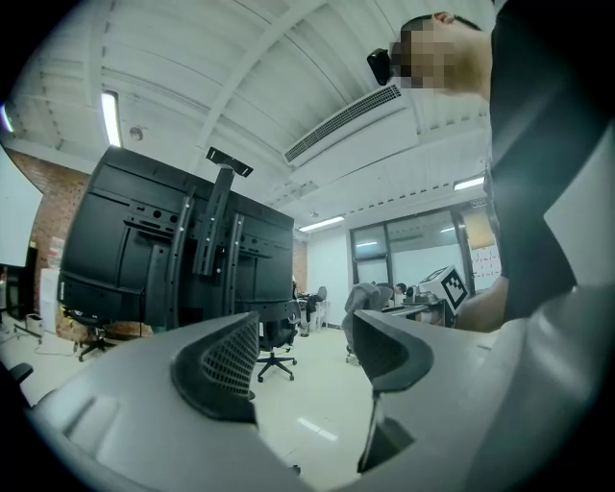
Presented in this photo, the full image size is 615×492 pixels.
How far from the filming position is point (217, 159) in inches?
25.84

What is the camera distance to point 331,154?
5.015 feet

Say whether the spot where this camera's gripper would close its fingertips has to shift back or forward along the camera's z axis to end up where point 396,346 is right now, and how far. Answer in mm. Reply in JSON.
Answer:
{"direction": "back", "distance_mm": 62}

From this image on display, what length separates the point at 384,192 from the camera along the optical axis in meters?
2.782

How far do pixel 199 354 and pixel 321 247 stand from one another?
4.371 m

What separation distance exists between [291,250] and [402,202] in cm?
320.1

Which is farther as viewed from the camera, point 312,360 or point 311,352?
point 311,352

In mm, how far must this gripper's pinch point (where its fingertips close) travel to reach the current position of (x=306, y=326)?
3581

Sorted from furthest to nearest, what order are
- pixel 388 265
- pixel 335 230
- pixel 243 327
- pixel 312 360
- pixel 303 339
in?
pixel 335 230 → pixel 388 265 → pixel 303 339 → pixel 312 360 → pixel 243 327

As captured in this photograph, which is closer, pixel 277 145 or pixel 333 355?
pixel 277 145

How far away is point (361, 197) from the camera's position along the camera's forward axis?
302.1cm

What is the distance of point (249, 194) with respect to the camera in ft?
9.035

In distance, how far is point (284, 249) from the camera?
965mm

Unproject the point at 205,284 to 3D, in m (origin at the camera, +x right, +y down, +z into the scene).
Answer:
(-0.429, 0.179, 0.537)

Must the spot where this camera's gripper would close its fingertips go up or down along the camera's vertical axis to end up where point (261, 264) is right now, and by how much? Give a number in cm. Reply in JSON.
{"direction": "down", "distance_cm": 7.0}

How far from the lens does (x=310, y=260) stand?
14.762 feet

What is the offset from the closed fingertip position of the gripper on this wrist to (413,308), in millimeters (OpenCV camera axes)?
(150, 44, 65)

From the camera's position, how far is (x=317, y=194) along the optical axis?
2936 mm

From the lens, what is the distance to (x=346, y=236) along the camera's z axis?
12.969 ft

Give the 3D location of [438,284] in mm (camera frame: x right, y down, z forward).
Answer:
(204, 64, 173)

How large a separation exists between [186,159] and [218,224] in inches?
81.76

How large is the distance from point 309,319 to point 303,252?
2.044 metres

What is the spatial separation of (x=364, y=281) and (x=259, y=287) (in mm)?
3399

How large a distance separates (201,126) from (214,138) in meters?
0.266

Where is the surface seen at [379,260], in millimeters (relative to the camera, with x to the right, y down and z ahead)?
(1846, 451, 3431)

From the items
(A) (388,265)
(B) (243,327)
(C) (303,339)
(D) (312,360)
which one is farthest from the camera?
(A) (388,265)
